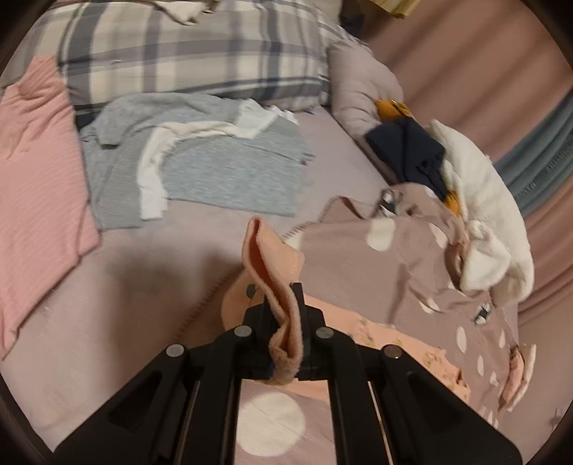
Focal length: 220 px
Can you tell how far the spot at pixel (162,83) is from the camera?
16.9 centimeters

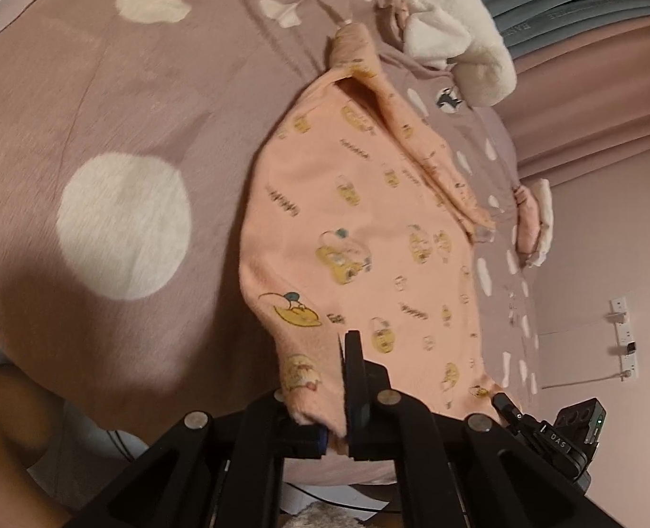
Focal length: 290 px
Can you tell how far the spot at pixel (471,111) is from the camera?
60.2 centimeters

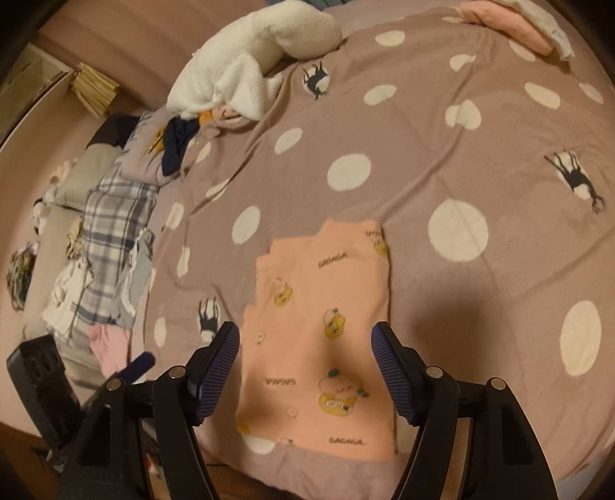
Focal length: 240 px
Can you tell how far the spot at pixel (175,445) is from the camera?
4.3 centimeters

